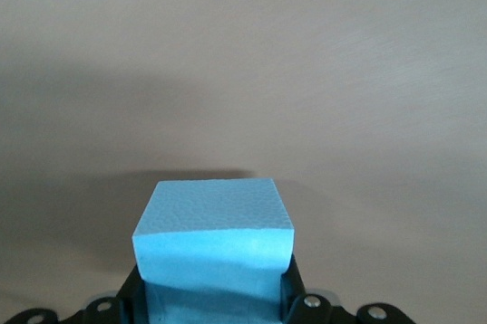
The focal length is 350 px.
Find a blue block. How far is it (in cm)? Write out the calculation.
Pixel: (213, 239)
Edge pixels: (139, 268), (286, 268)
Apparent size = 286 - 139 = 147 px
Actual size ≈ 5.5 cm
Distance = focal length × actual size / apparent size = 350 × 5.5 / 147 = 13.1 cm
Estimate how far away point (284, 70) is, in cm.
19.3
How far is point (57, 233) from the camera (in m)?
0.20
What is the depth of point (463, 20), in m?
0.19
